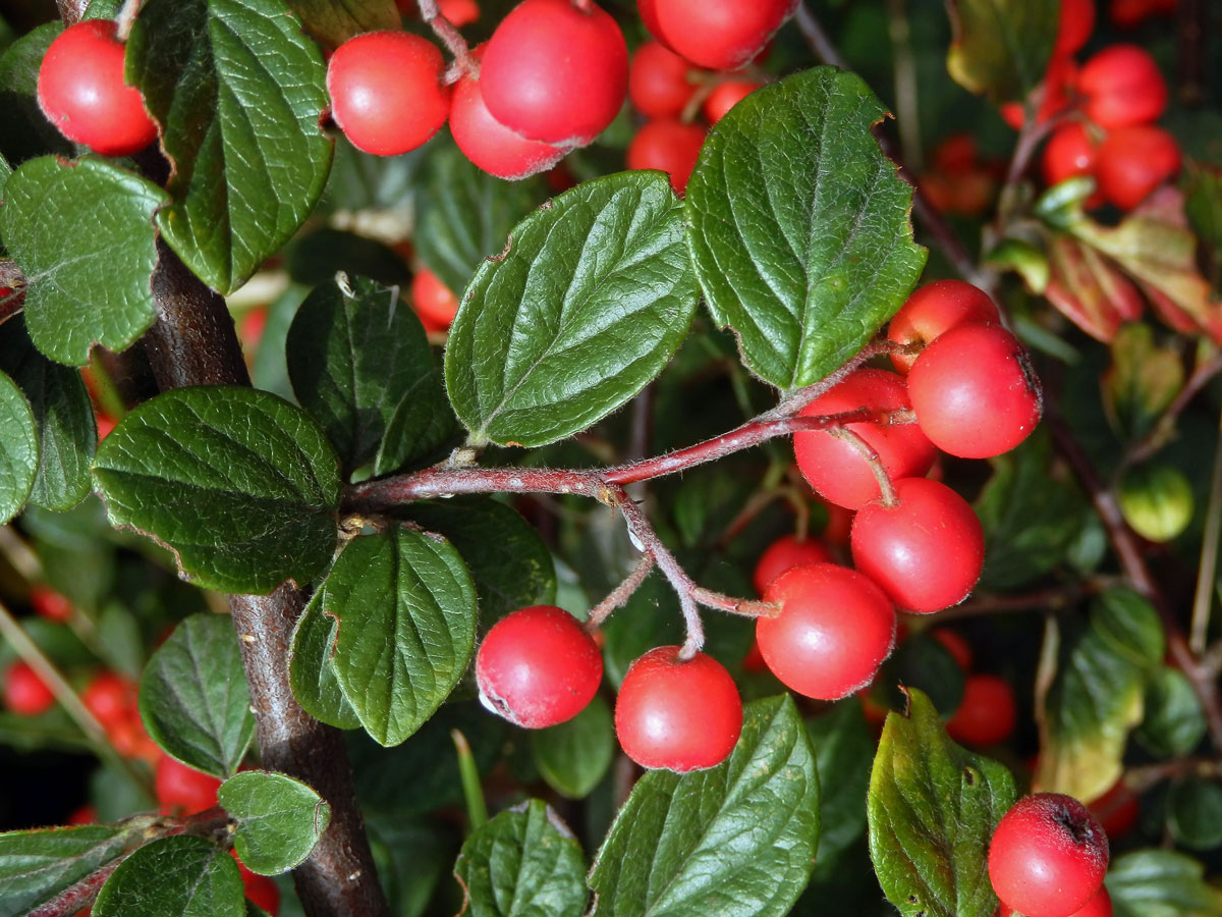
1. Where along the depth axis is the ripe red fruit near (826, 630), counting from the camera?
The camera is 9.4 cm from the ripe red fruit near (826, 630).
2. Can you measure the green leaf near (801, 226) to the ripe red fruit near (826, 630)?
Straight line: 2.5 cm.
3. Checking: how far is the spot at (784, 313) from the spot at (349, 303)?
About 3.1 cm.
